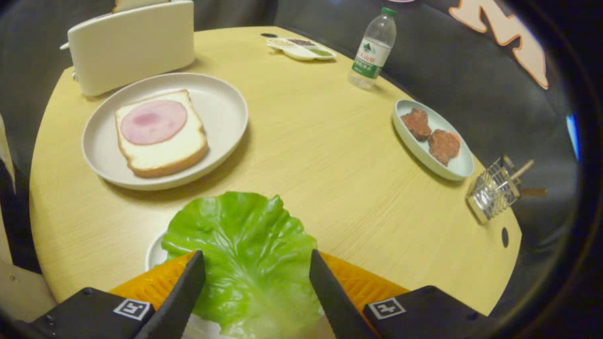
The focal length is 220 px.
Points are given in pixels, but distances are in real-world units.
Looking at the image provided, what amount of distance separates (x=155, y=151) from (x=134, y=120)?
64 mm

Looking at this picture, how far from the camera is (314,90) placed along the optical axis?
38.1 cm

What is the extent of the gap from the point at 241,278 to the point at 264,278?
0.050 ft

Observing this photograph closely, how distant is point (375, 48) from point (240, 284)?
46.1 centimetres

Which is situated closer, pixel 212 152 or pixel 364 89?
pixel 212 152

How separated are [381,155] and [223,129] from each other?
225mm

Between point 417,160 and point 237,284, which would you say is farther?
point 417,160

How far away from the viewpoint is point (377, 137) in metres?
0.335

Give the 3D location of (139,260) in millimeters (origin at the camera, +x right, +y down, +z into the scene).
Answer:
(-143, 96, 140)

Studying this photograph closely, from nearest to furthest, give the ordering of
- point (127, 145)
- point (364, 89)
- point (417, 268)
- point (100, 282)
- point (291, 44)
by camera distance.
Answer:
1. point (100, 282)
2. point (127, 145)
3. point (417, 268)
4. point (364, 89)
5. point (291, 44)

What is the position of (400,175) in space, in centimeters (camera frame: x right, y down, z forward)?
(14.4, 1.0, 29.2)

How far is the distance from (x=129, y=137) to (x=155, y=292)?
19.4cm

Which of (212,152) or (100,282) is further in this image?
(212,152)

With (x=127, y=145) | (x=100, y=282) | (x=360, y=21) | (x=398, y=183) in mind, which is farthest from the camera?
(x=360, y=21)

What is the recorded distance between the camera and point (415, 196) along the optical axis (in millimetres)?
275

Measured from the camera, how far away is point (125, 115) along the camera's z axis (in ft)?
0.638

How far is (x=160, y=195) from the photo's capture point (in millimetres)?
188

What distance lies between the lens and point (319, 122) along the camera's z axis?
323 mm

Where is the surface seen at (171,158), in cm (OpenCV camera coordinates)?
(-12.6, -1.3, 18.6)

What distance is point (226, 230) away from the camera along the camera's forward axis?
0.143m

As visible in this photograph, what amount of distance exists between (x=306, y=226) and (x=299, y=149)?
11.4 cm

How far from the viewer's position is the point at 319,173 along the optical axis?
26.1cm

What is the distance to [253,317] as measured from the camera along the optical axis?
0.106m
